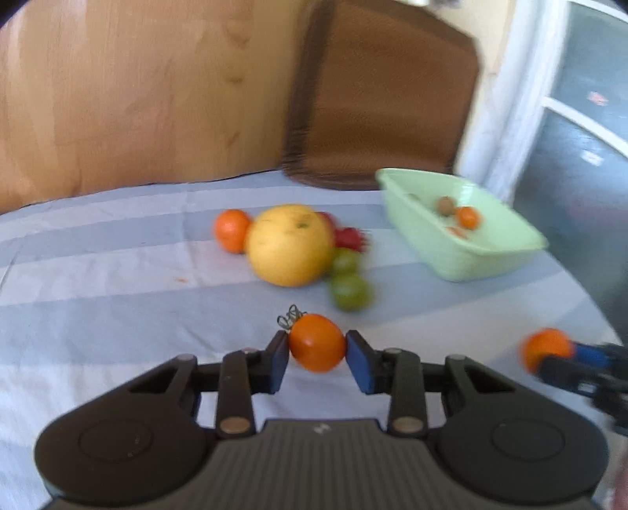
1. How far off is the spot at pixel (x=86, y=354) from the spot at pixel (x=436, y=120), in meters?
0.60 m
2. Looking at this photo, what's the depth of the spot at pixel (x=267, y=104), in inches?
14 in
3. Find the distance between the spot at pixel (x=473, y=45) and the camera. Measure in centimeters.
37 cm
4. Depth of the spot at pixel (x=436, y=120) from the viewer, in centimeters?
47 cm
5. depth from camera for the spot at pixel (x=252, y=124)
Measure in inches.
14 in
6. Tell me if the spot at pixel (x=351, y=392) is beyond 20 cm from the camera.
no
